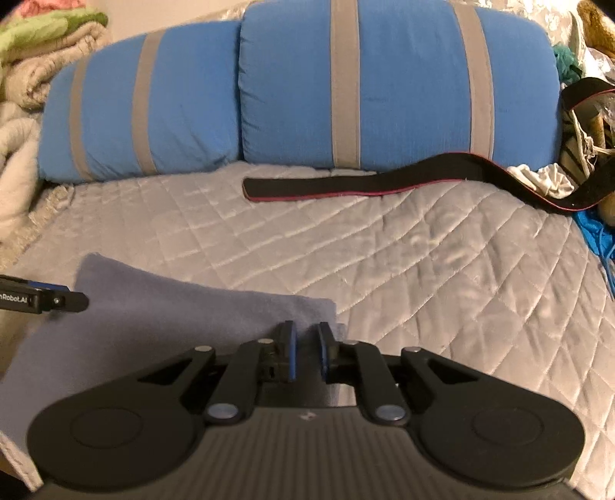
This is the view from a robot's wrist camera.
> Tell which is farther away: the spot at (536, 377) or the spot at (172, 192).
The spot at (172, 192).
> The spot at (441, 484) and the spot at (240, 20): which is further from the camera?
The spot at (240, 20).
> Where along the depth axis is the spot at (323, 28), counting from the camera (meters)?
Approx. 0.347 m.
> What distance separates the spot at (378, 63) from the camera (meters)?
Approx. 0.351 m.
> What's the camera's distance to the spot at (150, 197) (meters)?
Approx. 0.448 m.
> Q: distance between the spot at (150, 197) and the spot at (240, 20) (meters)?
Approx. 0.407 m.
